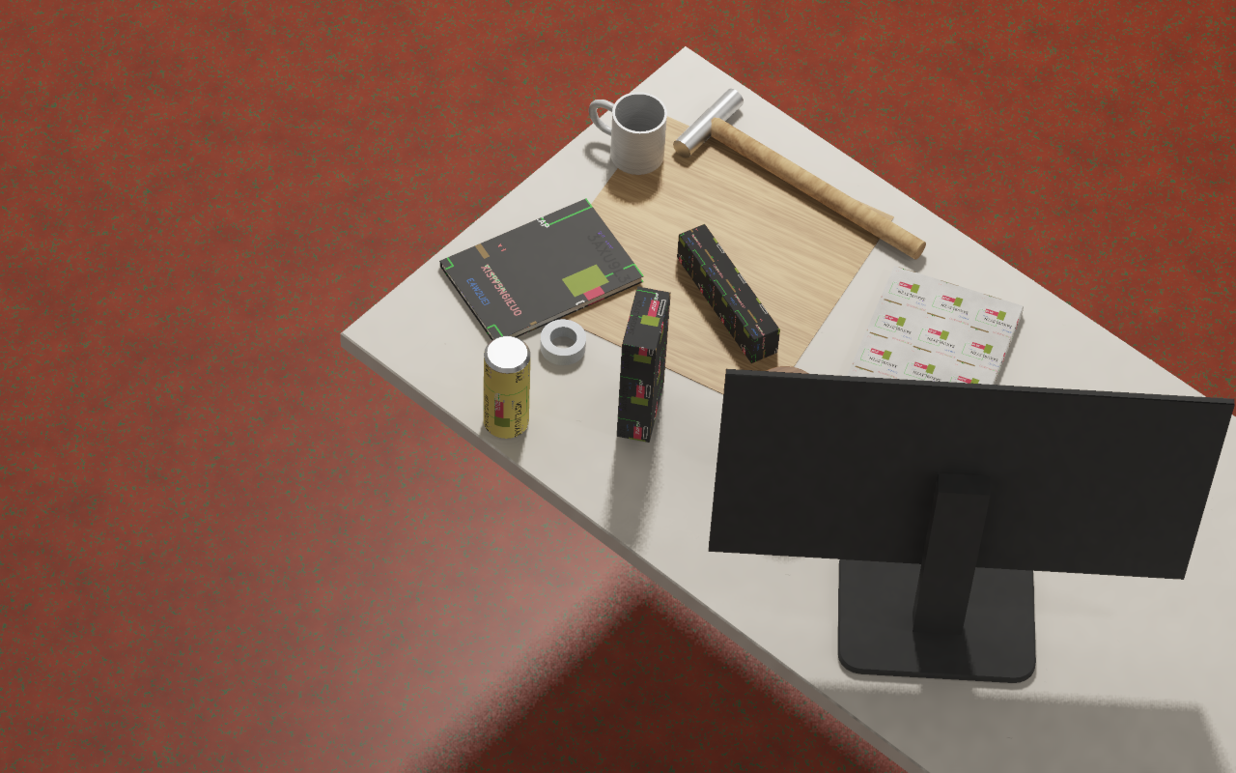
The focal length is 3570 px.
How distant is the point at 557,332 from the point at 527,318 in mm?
40

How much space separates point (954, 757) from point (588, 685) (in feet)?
3.148

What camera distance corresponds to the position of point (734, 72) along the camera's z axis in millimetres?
5427

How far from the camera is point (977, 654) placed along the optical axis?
3962mm

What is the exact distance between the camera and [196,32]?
17.842ft

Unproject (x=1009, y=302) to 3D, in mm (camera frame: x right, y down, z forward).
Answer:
(467, -100, 4255)

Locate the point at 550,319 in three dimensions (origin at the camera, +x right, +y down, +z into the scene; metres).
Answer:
(-0.079, -0.079, 4.229)

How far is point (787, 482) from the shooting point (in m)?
3.806

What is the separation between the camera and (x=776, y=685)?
4773mm

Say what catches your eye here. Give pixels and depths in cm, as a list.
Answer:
- box (643, 363): 401.5 cm

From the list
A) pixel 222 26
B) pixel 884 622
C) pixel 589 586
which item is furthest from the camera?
pixel 222 26

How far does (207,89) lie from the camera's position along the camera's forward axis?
5370 millimetres

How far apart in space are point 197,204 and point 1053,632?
1.746 m

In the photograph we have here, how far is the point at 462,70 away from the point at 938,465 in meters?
1.830

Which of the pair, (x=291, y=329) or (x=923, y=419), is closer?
(x=923, y=419)

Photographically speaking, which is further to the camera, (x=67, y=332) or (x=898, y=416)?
(x=67, y=332)

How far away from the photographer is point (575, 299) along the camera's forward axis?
423.9 centimetres

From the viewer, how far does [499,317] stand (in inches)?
166.10
